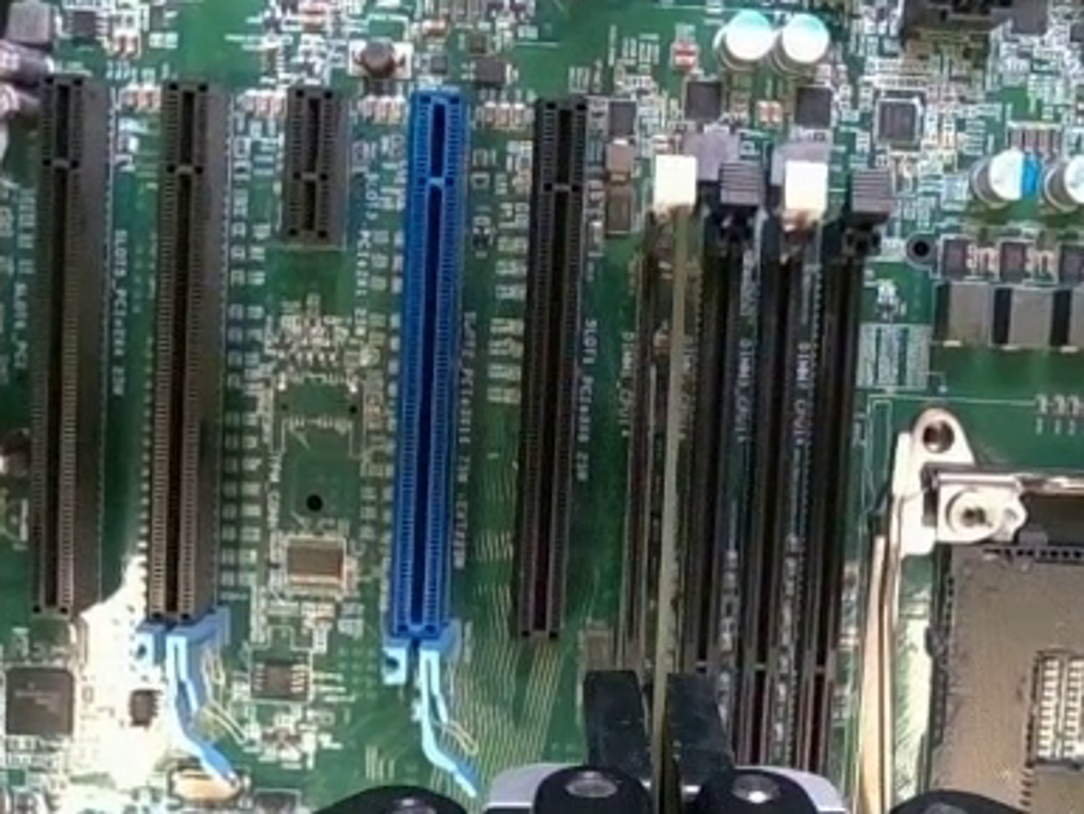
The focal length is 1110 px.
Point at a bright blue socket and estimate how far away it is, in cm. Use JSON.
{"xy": [423, 364], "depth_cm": 18.4}
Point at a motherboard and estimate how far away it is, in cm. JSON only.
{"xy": [311, 547], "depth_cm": 19.0}
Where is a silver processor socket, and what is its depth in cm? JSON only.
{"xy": [1082, 677], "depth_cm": 19.3}
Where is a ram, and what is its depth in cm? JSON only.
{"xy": [668, 440], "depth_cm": 17.8}
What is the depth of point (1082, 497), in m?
0.191
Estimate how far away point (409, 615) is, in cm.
18.2
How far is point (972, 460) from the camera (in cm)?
19.1
